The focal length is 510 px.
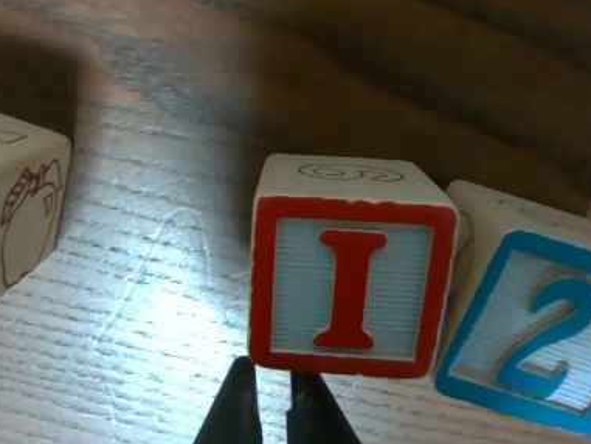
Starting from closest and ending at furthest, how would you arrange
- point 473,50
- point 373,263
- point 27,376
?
point 373,263, point 473,50, point 27,376

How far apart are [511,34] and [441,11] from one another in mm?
14

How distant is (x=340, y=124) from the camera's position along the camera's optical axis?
3.90 inches

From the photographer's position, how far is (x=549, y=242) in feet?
0.25

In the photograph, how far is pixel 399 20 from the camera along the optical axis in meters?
0.09

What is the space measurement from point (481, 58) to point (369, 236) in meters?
0.05

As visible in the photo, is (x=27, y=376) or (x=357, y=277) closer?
(x=357, y=277)

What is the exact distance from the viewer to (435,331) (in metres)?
0.08

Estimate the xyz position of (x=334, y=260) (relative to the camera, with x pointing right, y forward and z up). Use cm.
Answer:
(0.5, 7.5, -0.6)

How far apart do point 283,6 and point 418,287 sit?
2.20 inches

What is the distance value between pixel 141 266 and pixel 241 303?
2.3cm

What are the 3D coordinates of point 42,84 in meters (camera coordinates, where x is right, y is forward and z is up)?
(-0.051, 0.096, 0.027)

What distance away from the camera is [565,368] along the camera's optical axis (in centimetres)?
8.2

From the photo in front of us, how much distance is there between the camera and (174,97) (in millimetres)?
97

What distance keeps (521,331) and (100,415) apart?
98 millimetres

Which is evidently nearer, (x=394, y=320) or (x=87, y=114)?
(x=394, y=320)

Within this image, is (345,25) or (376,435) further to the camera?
(376,435)

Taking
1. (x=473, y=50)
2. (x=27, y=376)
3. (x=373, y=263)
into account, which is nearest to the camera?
(x=373, y=263)

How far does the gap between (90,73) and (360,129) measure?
0.05 metres

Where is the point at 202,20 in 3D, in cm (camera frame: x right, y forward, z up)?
(-1.8, 9.3, 3.8)

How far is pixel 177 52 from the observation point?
9.4 cm

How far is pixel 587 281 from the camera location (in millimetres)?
77

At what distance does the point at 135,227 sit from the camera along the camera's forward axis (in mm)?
106
